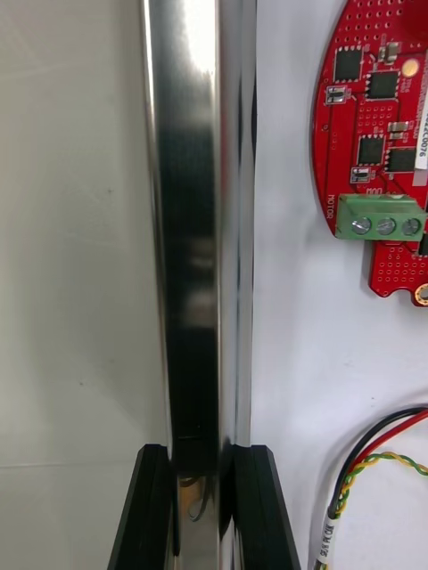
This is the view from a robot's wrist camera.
[INFO] measured depth of pixel x=32, y=487 (cm): 12
[INFO] pixel x=300, y=458 distance to camera (cm): 12
[INFO] camera depth of pixel x=414, y=24 (cm): 7
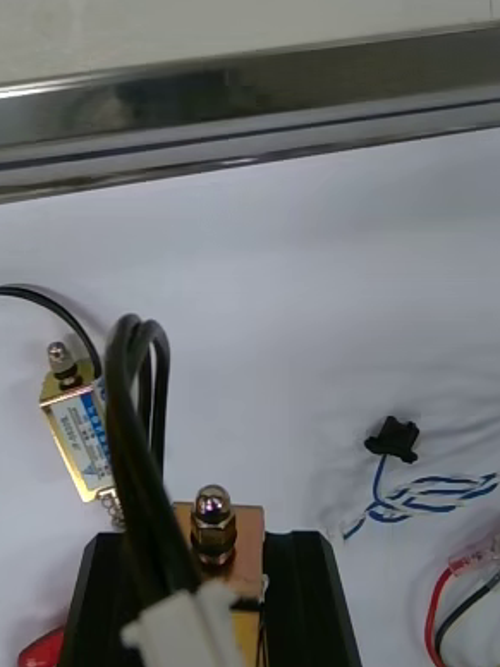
[INFO] measured depth of pixel x=440, y=183 (cm): 16
[INFO] pixel x=274, y=219 distance to camera (cm): 16
[INFO] camera depth of pixel x=289, y=427 (cm): 19
